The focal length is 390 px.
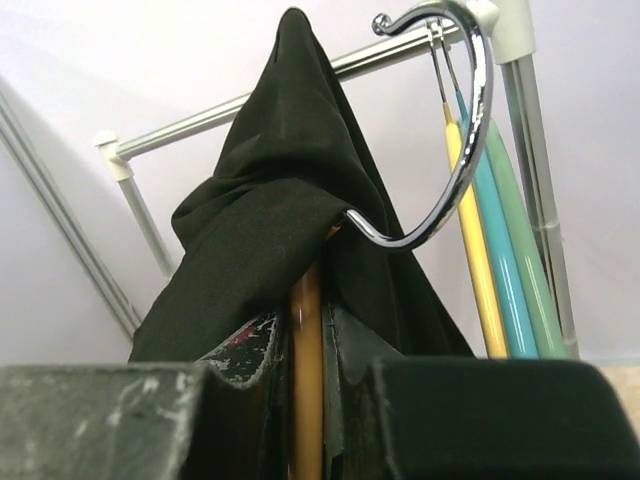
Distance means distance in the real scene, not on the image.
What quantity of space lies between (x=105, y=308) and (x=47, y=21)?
57.8 cm

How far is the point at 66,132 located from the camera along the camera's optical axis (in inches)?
28.72

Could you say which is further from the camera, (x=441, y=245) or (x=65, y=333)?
(x=65, y=333)

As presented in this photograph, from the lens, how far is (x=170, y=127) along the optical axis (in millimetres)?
428

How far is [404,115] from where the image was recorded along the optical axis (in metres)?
0.567

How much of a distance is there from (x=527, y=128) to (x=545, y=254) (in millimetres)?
99

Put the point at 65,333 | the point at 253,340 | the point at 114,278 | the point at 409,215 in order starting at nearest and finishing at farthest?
1. the point at 253,340
2. the point at 409,215
3. the point at 65,333
4. the point at 114,278

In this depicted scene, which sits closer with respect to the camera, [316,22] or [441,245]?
[316,22]

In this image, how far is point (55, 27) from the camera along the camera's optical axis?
63.0 cm

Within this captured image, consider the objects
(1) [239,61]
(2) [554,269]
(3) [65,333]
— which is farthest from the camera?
(3) [65,333]

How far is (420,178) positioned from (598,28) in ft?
0.900

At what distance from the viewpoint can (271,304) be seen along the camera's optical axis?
11.0 cm

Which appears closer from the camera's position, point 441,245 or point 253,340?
point 253,340

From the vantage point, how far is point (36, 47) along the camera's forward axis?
2.156 feet

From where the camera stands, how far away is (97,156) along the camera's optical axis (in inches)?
29.09

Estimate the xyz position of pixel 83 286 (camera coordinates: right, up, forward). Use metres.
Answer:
(-0.521, -0.095, 0.855)

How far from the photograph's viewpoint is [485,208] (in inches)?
8.33

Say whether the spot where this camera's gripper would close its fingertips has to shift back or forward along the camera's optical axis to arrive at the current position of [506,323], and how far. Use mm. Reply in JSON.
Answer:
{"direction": "forward", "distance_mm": 29}

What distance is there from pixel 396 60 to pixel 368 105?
0.287 m

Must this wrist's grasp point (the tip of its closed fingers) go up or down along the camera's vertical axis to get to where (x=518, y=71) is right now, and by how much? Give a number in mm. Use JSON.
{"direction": "up", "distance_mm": 136}

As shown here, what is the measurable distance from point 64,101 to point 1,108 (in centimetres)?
14.2

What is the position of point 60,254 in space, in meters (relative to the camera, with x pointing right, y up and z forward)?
(-0.549, -0.024, 0.820)

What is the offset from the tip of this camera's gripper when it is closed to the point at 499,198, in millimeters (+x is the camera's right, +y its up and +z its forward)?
(103, 45, 67)

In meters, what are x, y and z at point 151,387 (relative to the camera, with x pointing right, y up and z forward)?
(-0.014, -0.012, 0.033)

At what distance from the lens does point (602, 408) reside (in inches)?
1.27

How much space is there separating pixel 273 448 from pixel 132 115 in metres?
0.722

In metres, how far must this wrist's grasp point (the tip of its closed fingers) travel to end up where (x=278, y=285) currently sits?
0.043
